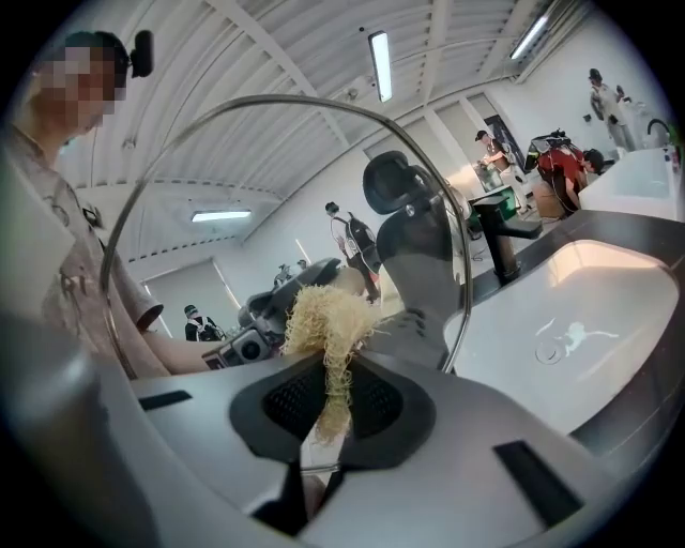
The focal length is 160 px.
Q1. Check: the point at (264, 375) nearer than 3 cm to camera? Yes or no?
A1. No.

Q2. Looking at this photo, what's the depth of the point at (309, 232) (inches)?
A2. Roughly 148.1 in.

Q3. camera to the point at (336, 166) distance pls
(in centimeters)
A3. Roughly 315.3 cm.

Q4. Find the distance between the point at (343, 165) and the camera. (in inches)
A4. Roughly 122.4 in.

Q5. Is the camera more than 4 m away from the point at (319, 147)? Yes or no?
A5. No.

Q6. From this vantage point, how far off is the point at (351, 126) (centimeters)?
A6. Roughly 248.6 cm.

